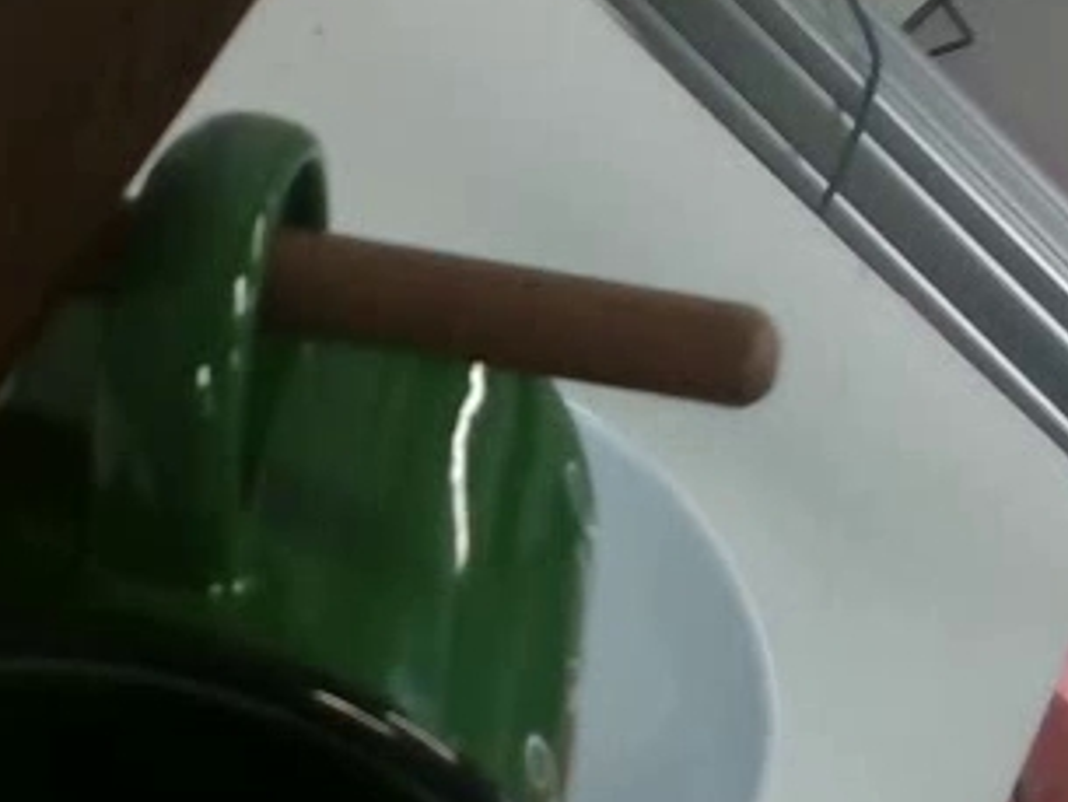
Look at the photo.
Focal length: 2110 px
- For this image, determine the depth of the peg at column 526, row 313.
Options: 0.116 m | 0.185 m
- 0.185 m
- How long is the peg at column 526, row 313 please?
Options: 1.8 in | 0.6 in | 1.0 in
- 1.8 in
